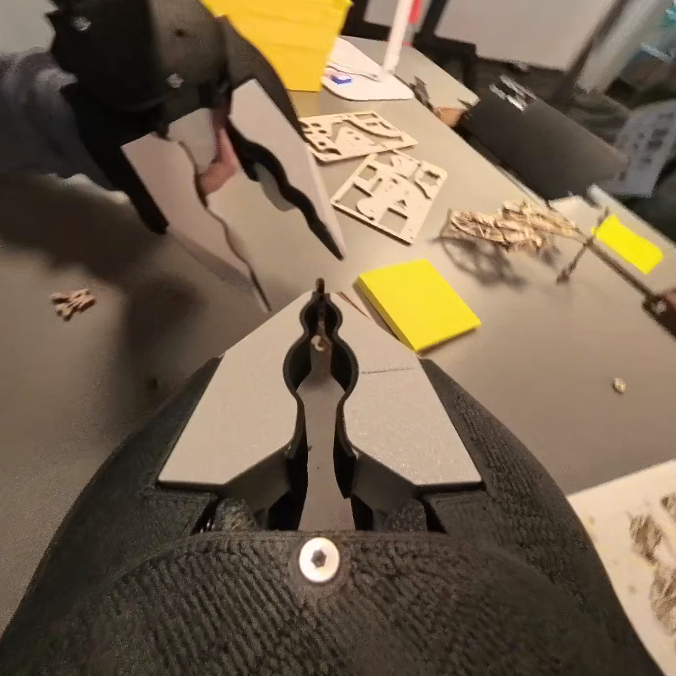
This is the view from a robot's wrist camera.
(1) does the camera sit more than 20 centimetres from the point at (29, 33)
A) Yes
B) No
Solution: A) Yes
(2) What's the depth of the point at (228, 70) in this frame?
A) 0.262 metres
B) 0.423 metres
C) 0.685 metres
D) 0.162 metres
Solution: D) 0.162 metres
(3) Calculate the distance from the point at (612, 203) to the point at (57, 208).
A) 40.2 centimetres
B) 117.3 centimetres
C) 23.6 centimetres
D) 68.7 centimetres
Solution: D) 68.7 centimetres
